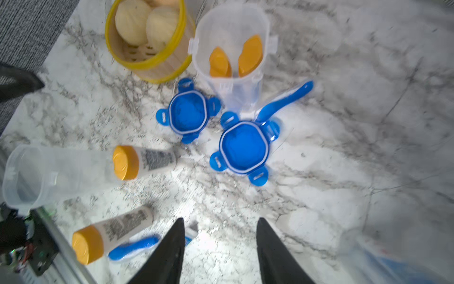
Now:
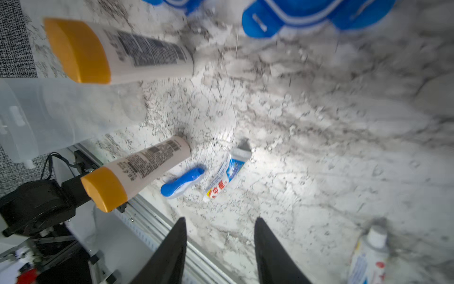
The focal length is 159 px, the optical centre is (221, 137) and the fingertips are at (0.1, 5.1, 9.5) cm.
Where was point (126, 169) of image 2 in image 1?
[108, 230]
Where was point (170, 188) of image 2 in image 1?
[122, 252]
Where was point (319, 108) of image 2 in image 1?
[239, 214]
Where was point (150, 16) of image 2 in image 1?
[157, 126]
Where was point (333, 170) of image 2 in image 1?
[242, 255]
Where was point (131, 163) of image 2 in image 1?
[112, 226]
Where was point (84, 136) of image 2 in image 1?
[78, 192]
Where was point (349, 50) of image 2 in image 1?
[253, 190]
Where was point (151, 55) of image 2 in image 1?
[157, 163]
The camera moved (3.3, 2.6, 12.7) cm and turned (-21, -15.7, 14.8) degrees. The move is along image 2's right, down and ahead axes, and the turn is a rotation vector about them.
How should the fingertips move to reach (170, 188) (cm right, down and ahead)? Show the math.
Same point in image 1: (122, 252)
Lens distortion: small, but non-square pixels can throw off triangulation
Estimated depth ~ 26.2 cm
Right of the camera ~ -8.3 cm
Down from the camera ~ 7.8 cm
From the fingertips = (right, down, depth) - fingertips = (-8.3, 7.8, 26.2) - (0.1, 5.1, 9.5) = (-8.4, 2.7, 16.7) cm
Between the fingers? no
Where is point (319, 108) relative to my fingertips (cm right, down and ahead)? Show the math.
Same point in image 1: (239, 214)
Lens distortion: small, but non-square pixels can throw off triangulation
Estimated depth ~ 14.9 cm
Right of the camera ~ 9.2 cm
Down from the camera ~ -2.5 cm
From the fingertips = (right, down, depth) - fingertips = (9.2, -2.5, 14.9) - (0.1, 5.1, 9.5) = (9.1, -7.6, 5.4) cm
Between the fingers? no
